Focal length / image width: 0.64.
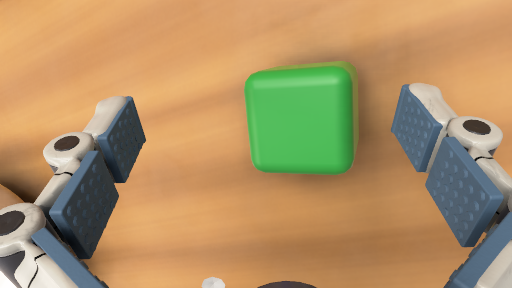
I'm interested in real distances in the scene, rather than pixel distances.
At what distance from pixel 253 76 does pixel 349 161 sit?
58 millimetres

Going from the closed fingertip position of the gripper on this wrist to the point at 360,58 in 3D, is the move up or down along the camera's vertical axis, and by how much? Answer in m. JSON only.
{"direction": "up", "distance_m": 0.032}

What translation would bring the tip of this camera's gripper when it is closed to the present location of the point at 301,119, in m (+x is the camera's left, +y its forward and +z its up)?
(-0.016, 0.007, -0.003)

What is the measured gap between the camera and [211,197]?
236mm

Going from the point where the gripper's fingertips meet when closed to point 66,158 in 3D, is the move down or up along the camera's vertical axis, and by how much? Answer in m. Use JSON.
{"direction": "down", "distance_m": 0.018}

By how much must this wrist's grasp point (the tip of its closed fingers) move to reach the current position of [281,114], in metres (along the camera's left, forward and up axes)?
(-0.007, 0.009, 0.000)

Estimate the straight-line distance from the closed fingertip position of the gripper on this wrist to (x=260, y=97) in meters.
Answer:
0.013

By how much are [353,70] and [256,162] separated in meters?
0.064

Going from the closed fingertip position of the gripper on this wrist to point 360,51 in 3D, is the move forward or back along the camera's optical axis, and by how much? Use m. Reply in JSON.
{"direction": "forward", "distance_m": 0.037}

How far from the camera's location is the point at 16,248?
80 millimetres

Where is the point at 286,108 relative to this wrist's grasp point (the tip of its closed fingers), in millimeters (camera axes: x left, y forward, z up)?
(-9, 8, 2)

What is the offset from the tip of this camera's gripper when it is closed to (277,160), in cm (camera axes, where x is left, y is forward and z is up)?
(-0.6, 1.6, -2.1)

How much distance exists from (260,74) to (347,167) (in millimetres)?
57

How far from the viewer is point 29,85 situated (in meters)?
0.265

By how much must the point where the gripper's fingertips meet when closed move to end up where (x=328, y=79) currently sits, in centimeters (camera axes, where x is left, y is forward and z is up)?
(-2.6, -0.1, 1.3)

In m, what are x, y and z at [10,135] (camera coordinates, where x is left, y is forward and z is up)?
(0.214, 0.289, 0.007)

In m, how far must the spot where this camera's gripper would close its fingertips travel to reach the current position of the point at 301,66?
0.034

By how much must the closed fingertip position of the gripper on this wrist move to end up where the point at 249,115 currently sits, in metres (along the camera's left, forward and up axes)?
(0.008, 0.016, 0.000)

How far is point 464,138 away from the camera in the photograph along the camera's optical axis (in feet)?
0.335

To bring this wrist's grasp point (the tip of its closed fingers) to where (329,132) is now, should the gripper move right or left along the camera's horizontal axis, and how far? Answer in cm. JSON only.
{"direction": "right", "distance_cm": 2.7}
